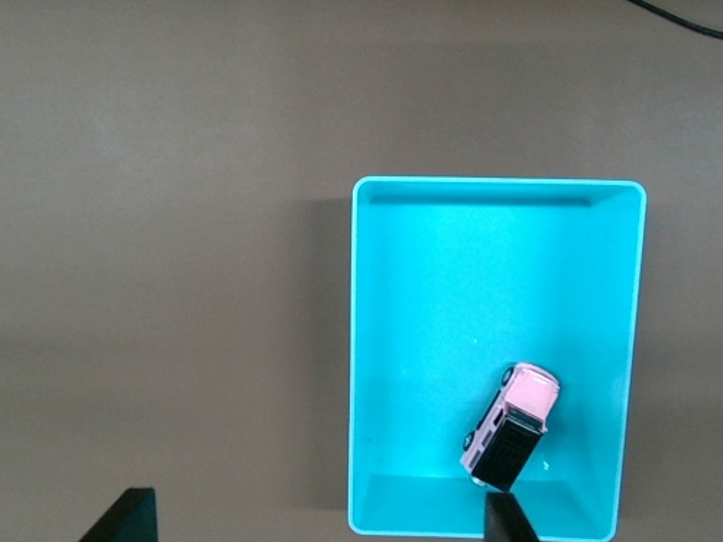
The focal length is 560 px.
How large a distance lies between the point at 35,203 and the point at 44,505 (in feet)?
1.113

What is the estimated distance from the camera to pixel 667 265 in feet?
1.824

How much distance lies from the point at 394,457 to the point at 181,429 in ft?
0.764

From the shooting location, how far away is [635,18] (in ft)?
1.756

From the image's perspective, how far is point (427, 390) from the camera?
583 millimetres

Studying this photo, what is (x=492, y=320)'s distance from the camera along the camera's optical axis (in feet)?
1.877

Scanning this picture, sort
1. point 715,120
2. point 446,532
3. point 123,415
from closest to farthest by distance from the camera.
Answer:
point 446,532, point 715,120, point 123,415

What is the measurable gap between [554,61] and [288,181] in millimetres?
282

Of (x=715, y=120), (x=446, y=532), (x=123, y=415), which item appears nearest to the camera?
(x=446, y=532)

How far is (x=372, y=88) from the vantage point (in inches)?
21.84

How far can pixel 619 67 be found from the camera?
1.773 feet

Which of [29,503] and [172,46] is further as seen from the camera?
[29,503]

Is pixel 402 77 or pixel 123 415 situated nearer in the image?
pixel 402 77

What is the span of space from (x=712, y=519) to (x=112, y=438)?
656mm

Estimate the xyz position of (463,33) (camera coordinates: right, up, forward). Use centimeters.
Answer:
(9.8, 22.7, 54.5)

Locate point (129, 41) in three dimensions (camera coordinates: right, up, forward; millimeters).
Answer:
(-230, 227, 563)

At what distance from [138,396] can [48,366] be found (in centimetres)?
10.4

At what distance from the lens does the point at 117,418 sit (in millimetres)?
603

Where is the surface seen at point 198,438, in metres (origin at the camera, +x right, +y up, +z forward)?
(-0.177, -0.183, 0.600)

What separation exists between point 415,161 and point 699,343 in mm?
342

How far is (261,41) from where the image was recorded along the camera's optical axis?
1.823ft

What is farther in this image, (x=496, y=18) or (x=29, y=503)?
(x=29, y=503)

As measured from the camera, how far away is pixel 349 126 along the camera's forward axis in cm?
56.0
